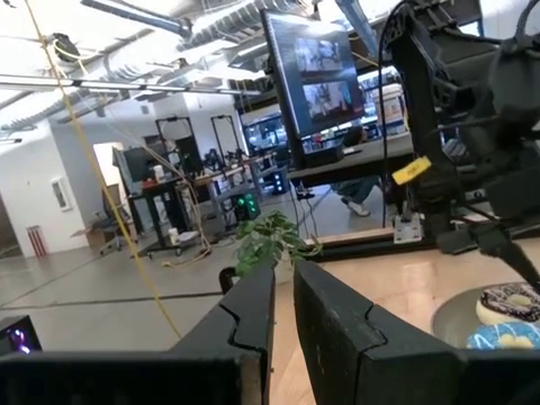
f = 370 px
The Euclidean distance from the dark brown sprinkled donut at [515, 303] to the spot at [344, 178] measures 0.91 m.
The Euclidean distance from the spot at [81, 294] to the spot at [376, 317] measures 4.41 m.
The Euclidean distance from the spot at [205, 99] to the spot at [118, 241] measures 2.60 m.
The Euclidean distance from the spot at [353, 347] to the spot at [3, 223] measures 6.99 m.
